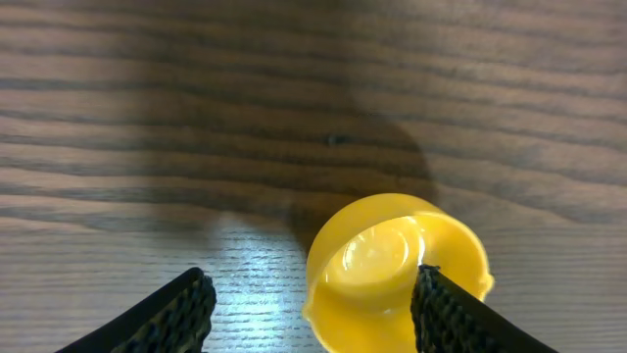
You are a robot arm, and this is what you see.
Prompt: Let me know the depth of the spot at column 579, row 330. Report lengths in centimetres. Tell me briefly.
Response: The spot at column 579, row 330 appears at a camera distance of 16.1 centimeters.

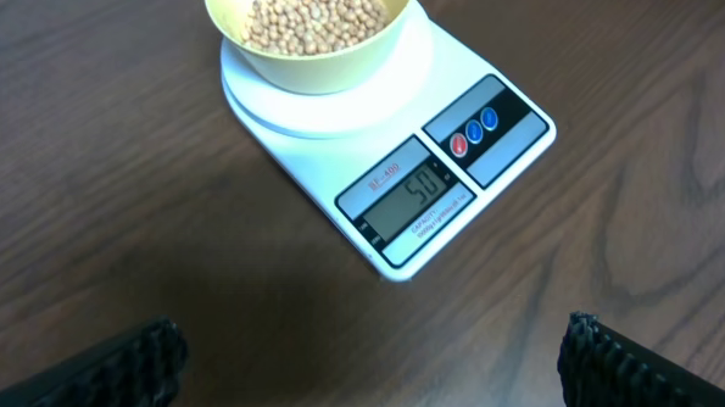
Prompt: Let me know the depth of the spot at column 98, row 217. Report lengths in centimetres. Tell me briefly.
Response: The spot at column 98, row 217 appears at a camera distance of 25.5 centimeters.

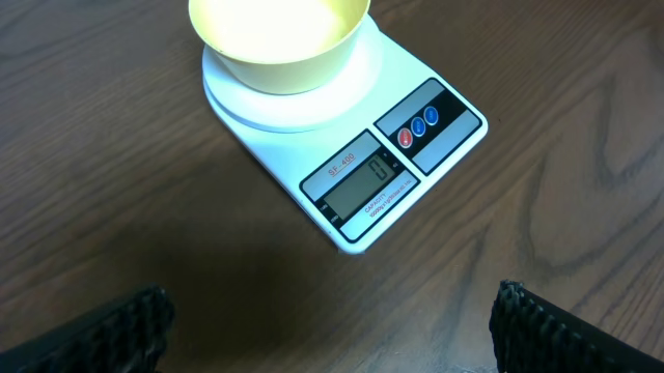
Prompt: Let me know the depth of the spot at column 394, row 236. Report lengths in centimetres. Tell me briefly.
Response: The spot at column 394, row 236 appears at a camera distance of 23.5 centimeters.

